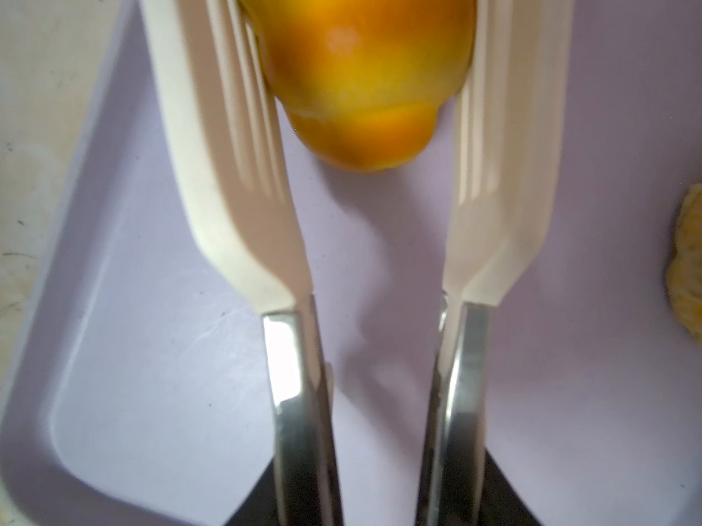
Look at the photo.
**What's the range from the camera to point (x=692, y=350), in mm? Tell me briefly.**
The camera sees point (x=692, y=350) at a depth of 109 mm.

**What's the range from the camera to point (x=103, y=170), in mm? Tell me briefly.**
The camera sees point (x=103, y=170) at a depth of 100 mm.

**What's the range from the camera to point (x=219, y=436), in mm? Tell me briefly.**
The camera sees point (x=219, y=436) at a depth of 119 mm.

